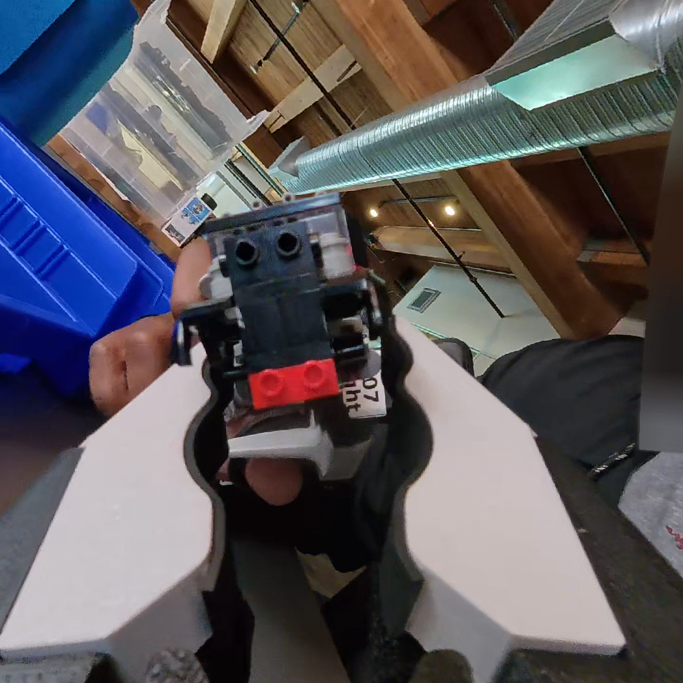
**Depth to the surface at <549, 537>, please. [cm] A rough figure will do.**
around 8 cm

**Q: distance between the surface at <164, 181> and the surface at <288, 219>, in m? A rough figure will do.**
around 1.66 m

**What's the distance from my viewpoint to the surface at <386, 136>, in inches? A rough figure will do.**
around 152 in

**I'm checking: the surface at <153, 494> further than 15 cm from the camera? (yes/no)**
no

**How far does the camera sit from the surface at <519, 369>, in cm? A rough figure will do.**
around 46 cm

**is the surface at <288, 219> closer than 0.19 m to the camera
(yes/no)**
yes

